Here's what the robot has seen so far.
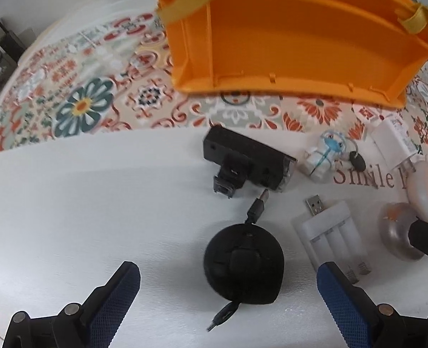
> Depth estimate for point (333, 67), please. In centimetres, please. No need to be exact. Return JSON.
{"estimate_cm": 18}
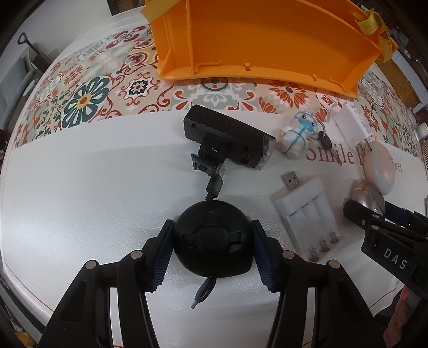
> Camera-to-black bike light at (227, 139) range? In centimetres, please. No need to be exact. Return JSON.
{"estimate_cm": 11}
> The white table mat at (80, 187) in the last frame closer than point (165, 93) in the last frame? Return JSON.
{"estimate": true}
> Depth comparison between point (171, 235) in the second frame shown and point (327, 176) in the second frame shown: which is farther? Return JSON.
{"estimate": "point (327, 176) in the second frame shown"}
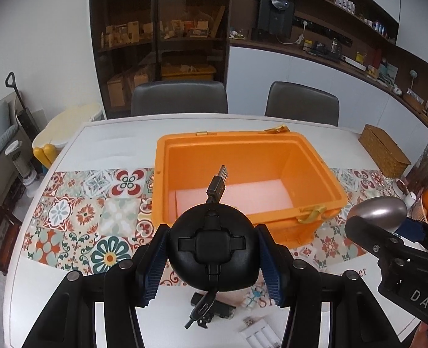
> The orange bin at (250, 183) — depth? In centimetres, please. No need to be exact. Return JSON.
{"estimate_cm": 43}
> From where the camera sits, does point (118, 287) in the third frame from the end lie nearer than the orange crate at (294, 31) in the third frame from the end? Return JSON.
{"estimate": true}
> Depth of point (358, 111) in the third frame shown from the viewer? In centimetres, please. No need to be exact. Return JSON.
{"estimate_cm": 118}
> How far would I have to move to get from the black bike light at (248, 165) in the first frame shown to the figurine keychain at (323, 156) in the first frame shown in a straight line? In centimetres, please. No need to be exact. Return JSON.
{"estimate_cm": 7}
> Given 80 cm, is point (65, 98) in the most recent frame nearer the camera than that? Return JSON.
{"estimate": false}
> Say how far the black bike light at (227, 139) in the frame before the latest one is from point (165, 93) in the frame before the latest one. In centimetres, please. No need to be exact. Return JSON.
{"estimate_cm": 10}
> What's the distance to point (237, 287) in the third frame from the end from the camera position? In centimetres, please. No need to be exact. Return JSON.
{"estimate_cm": 12}
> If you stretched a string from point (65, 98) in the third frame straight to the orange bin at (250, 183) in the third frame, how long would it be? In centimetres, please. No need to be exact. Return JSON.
{"estimate_cm": 184}
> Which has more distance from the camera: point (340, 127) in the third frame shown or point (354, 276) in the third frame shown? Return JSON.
{"estimate": "point (340, 127) in the third frame shown"}
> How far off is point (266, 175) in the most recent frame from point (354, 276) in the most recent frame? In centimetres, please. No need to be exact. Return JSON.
{"estimate_cm": 38}
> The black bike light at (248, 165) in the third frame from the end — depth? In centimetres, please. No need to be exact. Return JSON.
{"estimate_cm": 16}
